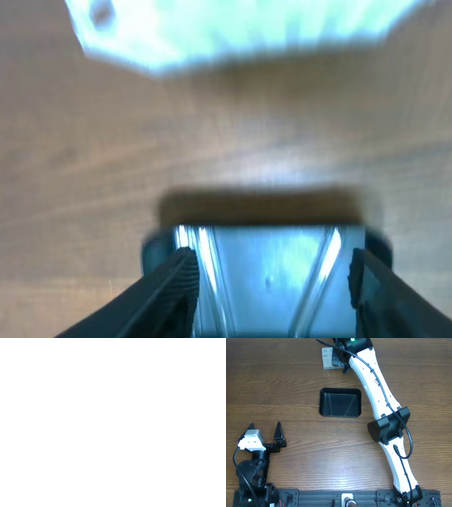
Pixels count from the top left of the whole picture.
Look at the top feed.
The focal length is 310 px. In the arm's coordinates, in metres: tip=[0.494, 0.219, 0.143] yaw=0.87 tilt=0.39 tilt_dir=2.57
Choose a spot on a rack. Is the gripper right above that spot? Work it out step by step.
Rack: at (237, 29)
Going straight down, the gripper lands at: (284, 188)
Gap right in the image ≈ -0.034 m
Gap up in the image ≈ 0.113 m
Image right, in the arm's axes = (cos(yaw), sin(yaw)) = (cos(0.87), sin(0.87)) = (0.645, 0.764)
Image up, in the arm's axes = (-sin(yaw), cos(yaw)) = (-0.764, 0.645)
Move = gap right * image right + gap up * image up = -0.034 * (0.645, 0.764) + 0.113 * (-0.764, 0.645) = (-0.108, 0.047) m
New position = tip + move = (0.494, 0.219) + (-0.108, 0.047) = (0.386, 0.266) m
Distance to move = sqrt((-0.108)^2 + 0.047^2) = 0.118 m
Lined up (within 0.02 m)? 0.118 >= 0.02, so no
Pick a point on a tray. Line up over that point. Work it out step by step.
Tray: at (266, 225)
Going straight down, the gripper lands at: (284, 188)
Gap right in the image ≈ -0.014 m
Gap up in the image ≈ -0.033 m
Image right, in the arm's axes = (cos(yaw), sin(yaw)) = (cos(0.87), sin(0.87)) = (0.645, 0.764)
Image up, in the arm's axes = (-sin(yaw), cos(yaw)) = (-0.764, 0.645)
Move = gap right * image right + gap up * image up = -0.014 * (0.645, 0.764) + (-0.033) * (-0.764, 0.645) = (0.016, -0.032) m
New position = tip + move = (0.494, 0.219) + (0.016, -0.032) = (0.510, 0.187) m
Distance to move = sqrt(0.016^2 + (-0.032)^2) = 0.036 m
Lined up before moving (within 0.02 m)? 0.036 >= 0.02, so no
